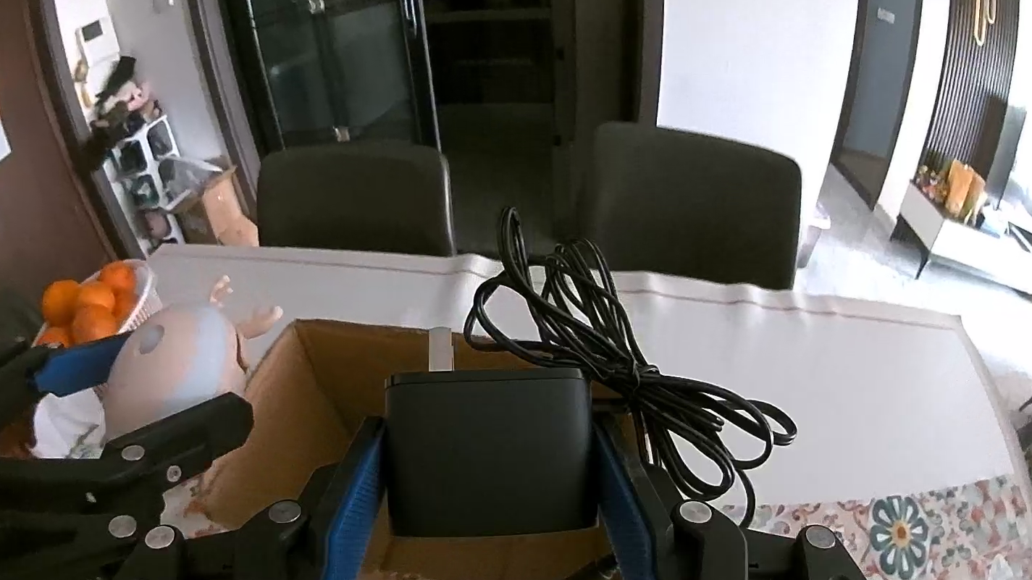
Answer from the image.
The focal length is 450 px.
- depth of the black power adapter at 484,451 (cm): 10.3
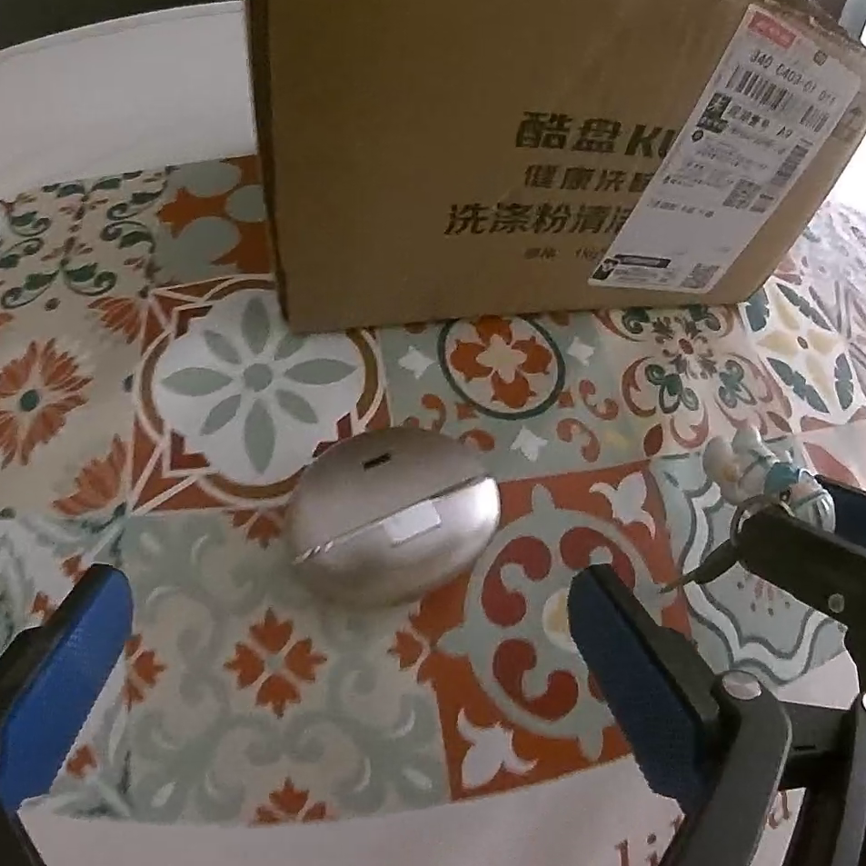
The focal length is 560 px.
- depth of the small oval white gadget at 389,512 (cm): 14.7
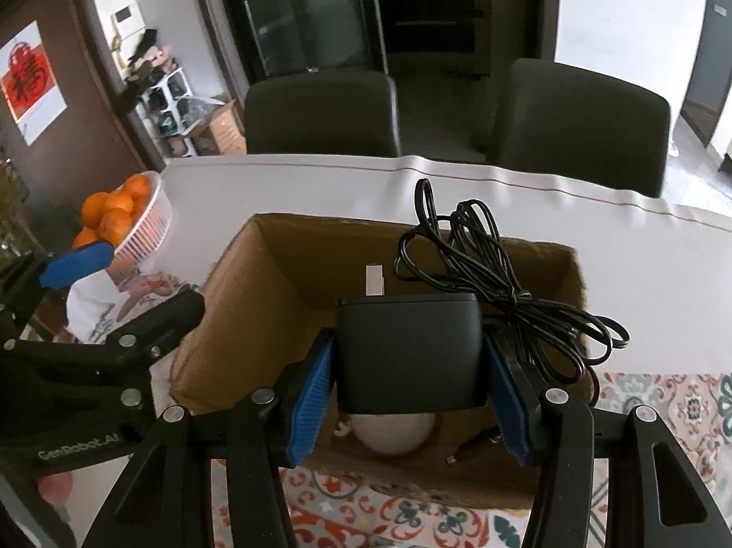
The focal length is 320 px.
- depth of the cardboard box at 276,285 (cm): 27.1
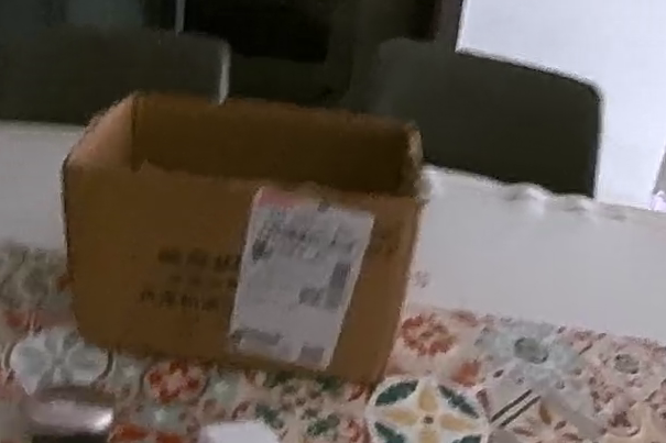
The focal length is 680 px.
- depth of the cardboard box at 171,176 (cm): 40.5
